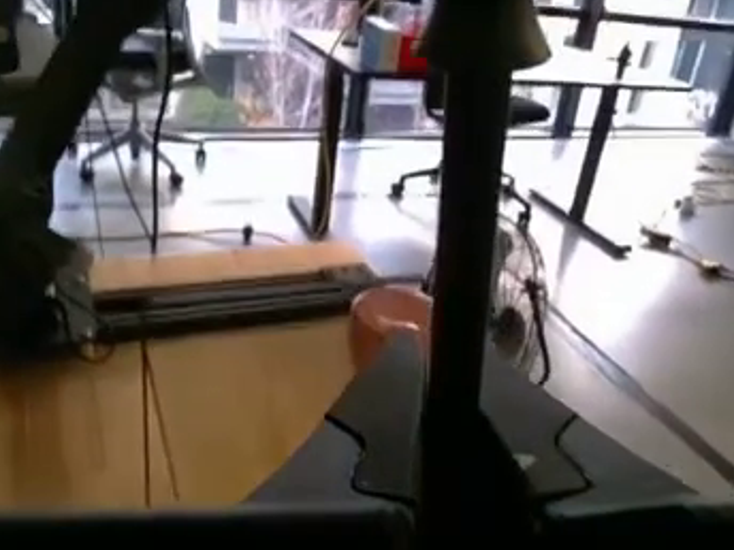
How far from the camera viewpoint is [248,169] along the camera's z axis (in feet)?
11.354

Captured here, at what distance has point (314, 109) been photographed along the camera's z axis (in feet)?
12.606

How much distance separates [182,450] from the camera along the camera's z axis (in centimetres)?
57.6

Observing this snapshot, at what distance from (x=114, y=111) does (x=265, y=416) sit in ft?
10.227

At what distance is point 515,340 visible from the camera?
1987mm

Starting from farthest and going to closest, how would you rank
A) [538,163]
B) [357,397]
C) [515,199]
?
[538,163]
[515,199]
[357,397]

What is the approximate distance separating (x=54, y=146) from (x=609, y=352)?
2093 mm

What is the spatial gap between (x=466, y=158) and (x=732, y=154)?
17.996 ft

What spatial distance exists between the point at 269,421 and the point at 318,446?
570 millimetres

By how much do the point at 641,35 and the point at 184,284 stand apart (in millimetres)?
4660

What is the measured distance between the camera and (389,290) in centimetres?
47.7

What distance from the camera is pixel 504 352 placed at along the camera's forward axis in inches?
77.85

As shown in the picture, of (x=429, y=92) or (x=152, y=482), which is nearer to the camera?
(x=152, y=482)

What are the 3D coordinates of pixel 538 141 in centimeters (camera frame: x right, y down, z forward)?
(110.2, -85.7, 438.3)

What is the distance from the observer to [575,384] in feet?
7.087

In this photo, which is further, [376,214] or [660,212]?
[660,212]

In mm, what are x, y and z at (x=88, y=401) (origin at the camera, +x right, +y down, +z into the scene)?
(-243, 110, 610)

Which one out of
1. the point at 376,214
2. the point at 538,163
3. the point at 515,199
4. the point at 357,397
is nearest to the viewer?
the point at 357,397

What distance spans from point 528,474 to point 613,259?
314.5cm

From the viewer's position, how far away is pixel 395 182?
350.7cm

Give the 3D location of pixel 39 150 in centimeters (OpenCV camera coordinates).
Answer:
(-28.7, -10.9, 59.8)

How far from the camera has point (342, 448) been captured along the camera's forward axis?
0.224 ft

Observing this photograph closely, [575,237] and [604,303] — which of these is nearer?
[604,303]
